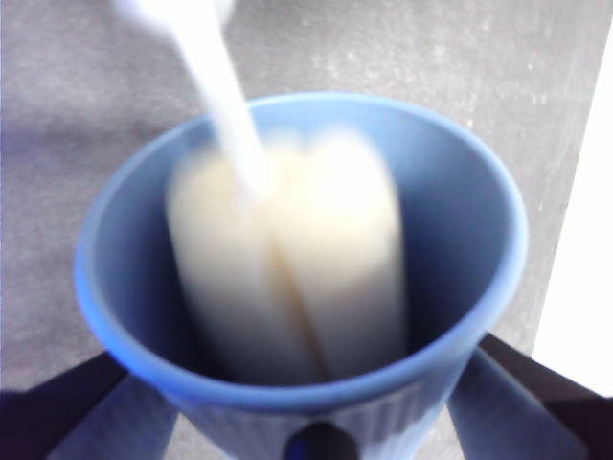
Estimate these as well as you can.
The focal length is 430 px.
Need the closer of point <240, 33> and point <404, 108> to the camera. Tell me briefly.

It looks like point <404, 108> is nearer.

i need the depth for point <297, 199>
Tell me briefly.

Looks like 9.7 cm.

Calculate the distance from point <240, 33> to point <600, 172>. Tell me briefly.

It comes to 61.0 cm.

